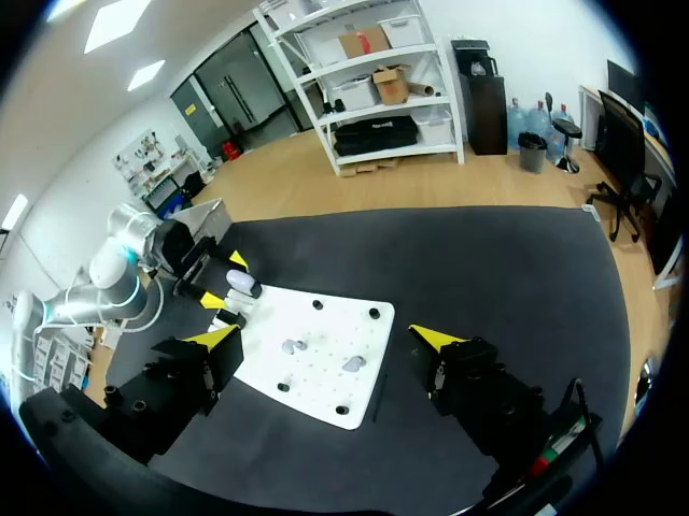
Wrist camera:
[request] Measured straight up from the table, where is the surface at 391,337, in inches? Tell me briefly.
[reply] Measured up from the table, the surface at 391,337 is at 0.0 inches.
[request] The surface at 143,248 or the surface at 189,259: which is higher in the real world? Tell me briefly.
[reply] Of the surface at 143,248 and the surface at 189,259, the surface at 143,248 is higher.
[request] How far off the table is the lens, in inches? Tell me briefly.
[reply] The lens's height over the table is 10.2 inches.
